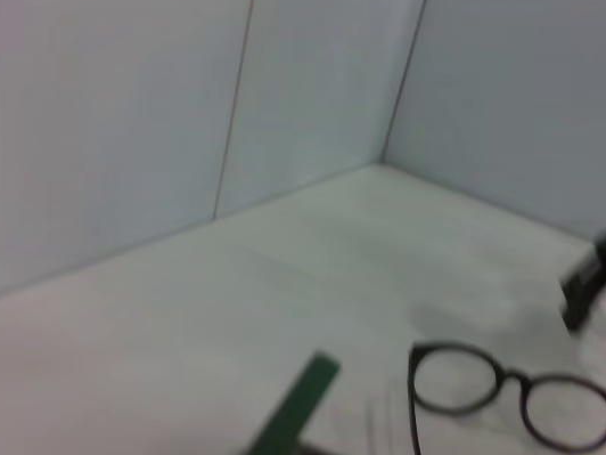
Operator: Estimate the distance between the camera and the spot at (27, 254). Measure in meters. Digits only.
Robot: 0.485
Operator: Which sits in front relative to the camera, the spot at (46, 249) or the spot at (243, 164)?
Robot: spot at (46, 249)
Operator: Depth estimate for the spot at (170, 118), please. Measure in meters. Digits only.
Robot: 0.555
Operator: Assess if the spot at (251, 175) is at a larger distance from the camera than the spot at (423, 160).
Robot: No
